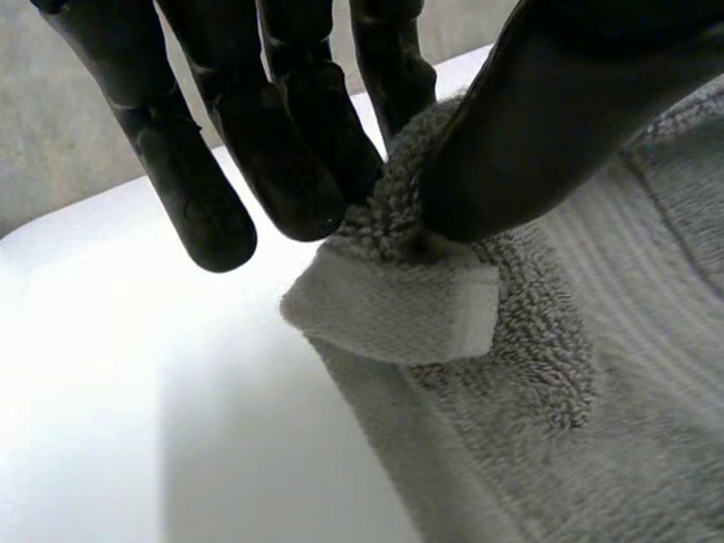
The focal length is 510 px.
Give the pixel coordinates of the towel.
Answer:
[402,302]

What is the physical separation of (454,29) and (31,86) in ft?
1.551

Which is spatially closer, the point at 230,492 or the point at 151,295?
the point at 230,492

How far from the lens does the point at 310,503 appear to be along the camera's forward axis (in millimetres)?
170

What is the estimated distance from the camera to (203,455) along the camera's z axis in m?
0.200

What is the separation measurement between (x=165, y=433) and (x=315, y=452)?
0.072 metres

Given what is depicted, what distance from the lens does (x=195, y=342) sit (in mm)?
264

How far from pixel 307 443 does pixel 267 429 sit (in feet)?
0.068

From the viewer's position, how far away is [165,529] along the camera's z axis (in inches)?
6.96

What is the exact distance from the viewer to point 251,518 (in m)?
0.171

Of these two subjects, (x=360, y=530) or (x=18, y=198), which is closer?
(x=360, y=530)

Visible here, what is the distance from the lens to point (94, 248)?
0.419 meters

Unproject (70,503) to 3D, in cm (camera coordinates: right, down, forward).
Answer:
(-11.3, 9.0, 19.8)

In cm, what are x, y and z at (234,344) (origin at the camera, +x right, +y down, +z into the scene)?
(-6.3, 3.6, 25.3)

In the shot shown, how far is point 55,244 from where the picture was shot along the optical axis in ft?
1.498

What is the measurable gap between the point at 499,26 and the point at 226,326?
564mm

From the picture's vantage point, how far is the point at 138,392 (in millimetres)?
243

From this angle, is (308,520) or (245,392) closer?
(308,520)
